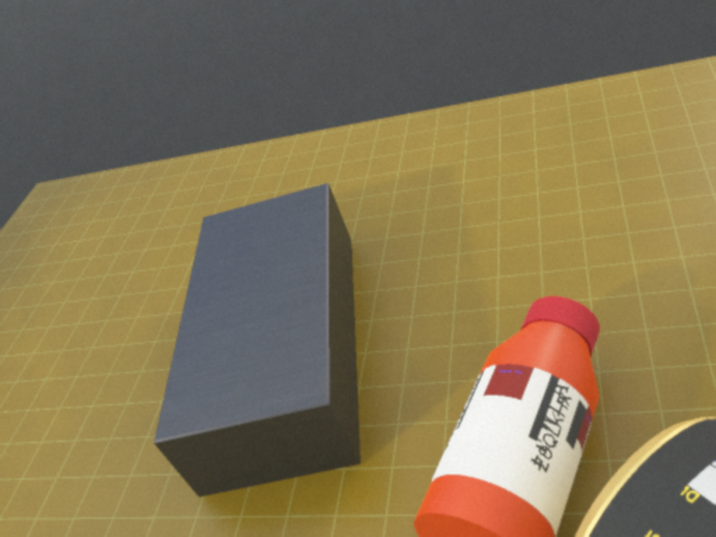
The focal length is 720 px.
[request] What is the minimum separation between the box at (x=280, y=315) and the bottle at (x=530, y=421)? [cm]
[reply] ~5 centimeters
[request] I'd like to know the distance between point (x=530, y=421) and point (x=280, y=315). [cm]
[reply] ~13 centimeters
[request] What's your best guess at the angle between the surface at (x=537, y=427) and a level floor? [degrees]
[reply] ~31°
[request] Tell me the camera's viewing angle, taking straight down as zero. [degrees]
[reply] ~51°
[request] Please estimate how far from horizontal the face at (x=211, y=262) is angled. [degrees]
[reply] ~0°
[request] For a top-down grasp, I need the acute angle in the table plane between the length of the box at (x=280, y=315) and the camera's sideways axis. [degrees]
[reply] ~88°
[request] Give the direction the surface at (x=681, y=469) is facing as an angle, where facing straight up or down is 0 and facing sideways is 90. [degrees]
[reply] ~4°
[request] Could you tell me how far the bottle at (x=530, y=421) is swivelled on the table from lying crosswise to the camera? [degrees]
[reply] ~62°
